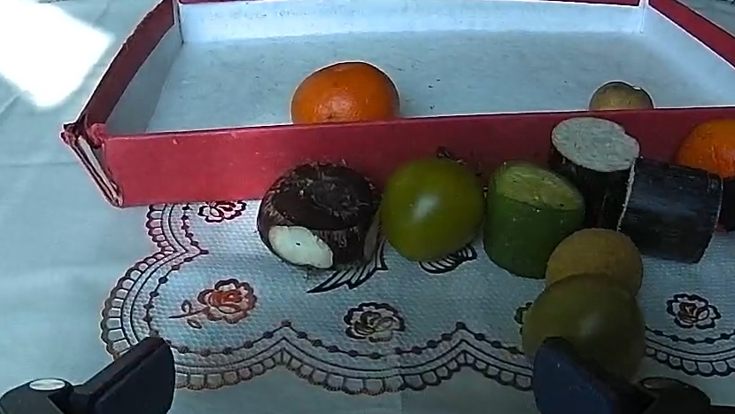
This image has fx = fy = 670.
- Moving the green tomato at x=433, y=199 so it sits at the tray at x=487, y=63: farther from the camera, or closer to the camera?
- farther
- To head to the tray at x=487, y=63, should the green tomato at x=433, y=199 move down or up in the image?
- up
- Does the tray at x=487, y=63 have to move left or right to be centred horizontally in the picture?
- left
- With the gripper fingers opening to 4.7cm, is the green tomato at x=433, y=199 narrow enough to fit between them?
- yes
